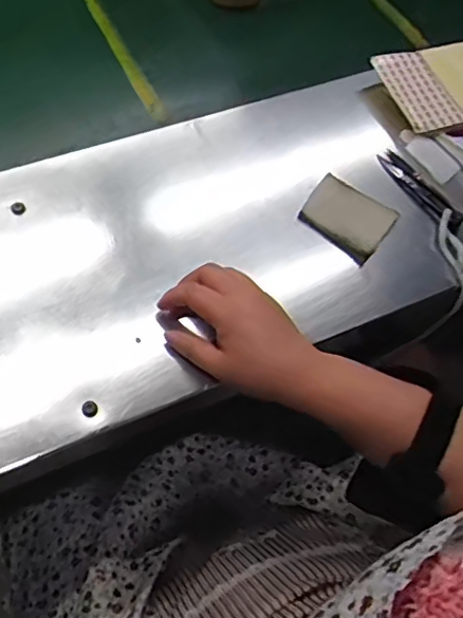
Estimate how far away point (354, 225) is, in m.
0.560
